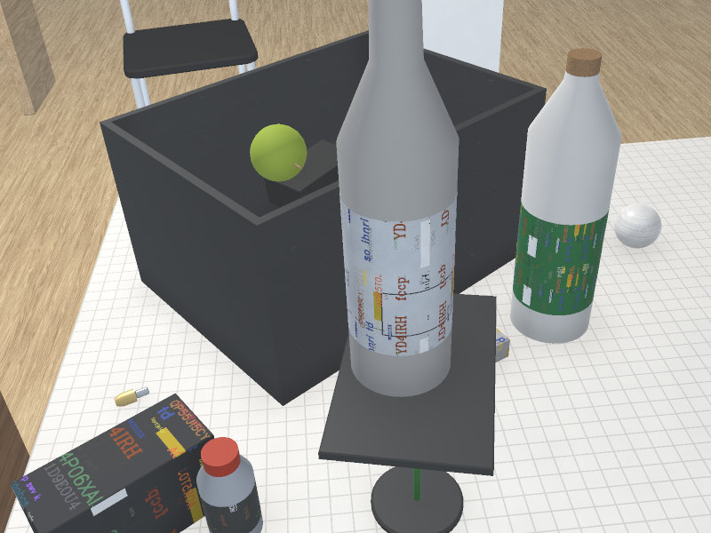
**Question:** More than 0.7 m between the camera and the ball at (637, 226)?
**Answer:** yes

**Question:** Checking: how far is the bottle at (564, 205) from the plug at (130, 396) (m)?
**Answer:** 0.478 m

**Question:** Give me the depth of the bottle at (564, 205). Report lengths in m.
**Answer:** 0.730 m

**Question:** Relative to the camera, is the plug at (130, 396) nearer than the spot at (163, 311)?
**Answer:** yes

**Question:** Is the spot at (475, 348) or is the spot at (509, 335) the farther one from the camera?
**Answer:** the spot at (509, 335)

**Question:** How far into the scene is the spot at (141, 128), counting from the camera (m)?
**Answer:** 0.861 m

